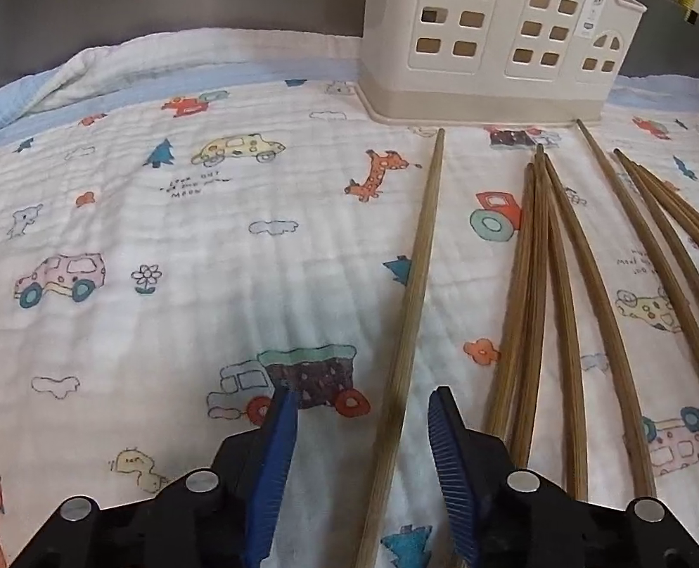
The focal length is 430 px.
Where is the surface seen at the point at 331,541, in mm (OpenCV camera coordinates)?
(-6, 76, 111)

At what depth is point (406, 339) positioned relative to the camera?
0.507ft

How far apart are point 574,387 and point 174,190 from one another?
0.200 metres

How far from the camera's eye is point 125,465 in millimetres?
119

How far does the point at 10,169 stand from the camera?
0.213 m

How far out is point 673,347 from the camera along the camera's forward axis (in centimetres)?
15.8

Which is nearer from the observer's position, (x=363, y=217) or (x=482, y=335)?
(x=482, y=335)

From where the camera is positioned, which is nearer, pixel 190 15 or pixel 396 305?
pixel 396 305

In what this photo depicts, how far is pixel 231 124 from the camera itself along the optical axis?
23.8 cm

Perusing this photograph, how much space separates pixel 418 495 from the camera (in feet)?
0.399

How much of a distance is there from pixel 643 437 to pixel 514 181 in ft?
0.490

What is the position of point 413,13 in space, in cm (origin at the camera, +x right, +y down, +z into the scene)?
(3.3, -14.3, 19.6)

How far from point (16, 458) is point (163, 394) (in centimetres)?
6.6

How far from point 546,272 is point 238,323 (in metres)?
0.129

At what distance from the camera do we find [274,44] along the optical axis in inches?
11.42

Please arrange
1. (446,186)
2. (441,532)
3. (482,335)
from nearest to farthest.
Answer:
(441,532) → (482,335) → (446,186)

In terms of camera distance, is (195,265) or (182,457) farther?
(195,265)

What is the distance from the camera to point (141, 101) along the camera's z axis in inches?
10.14

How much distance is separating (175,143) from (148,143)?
0.018 m

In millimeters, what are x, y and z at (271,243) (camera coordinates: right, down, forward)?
(-33, -17, 182)

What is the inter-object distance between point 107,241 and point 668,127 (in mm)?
453

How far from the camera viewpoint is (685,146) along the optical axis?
29.0 centimetres

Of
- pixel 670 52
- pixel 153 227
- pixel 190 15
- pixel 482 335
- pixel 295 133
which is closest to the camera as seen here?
pixel 482 335
